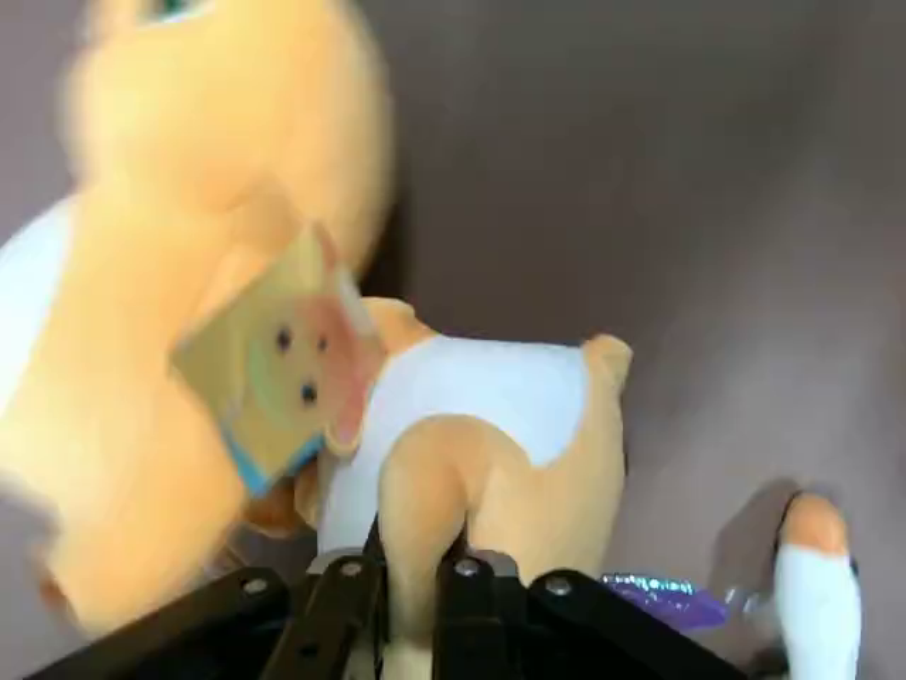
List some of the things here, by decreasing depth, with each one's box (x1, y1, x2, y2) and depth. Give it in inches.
- purple shiny plastic wrapper: [602, 574, 728, 633], 14.7 in
- large orange plush toy: [0, 0, 391, 630], 6.1 in

